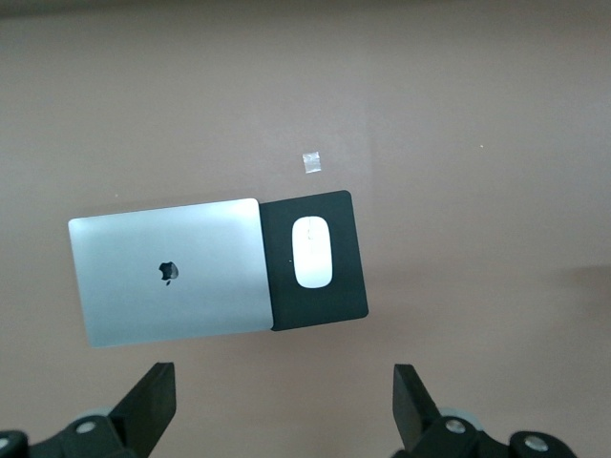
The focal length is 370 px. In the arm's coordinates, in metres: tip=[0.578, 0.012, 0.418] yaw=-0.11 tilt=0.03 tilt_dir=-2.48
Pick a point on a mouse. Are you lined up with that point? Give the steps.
Mouse: at (312, 260)
Where the gripper would land: (308, 243)
Error right in the image ≈ 0.007 m
Error up in the image ≈ -0.026 m
Image right, in the arm's axes = (cos(yaw), sin(yaw)) = (cos(-0.11), sin(-0.11)) = (0.994, -0.110)
Image up, in the arm's axes = (-sin(yaw), cos(yaw)) = (0.110, 0.994)
Move = error right · image right + error up · image up = 0.007 · (0.994, -0.110) + (-0.026) · (0.110, 0.994) = (0.004, -0.027) m
Target = tip + move = (0.578, 0.012) + (0.004, -0.027) = (0.582, -0.015) m
Distance to move = √(0.004² + (-0.027)²) = 0.027 m
Lined up (within 0.02 m)? 0.027 ≥ 0.02, so no
